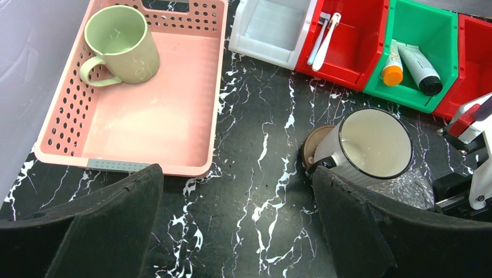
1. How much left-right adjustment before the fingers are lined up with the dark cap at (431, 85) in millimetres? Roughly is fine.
Right 302 mm
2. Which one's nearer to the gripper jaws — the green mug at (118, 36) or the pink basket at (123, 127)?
The pink basket
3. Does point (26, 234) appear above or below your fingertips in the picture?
Below
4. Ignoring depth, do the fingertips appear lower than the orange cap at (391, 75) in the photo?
Yes
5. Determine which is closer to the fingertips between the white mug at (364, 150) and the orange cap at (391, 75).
The white mug
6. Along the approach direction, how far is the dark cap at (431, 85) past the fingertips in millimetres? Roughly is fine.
236 mm
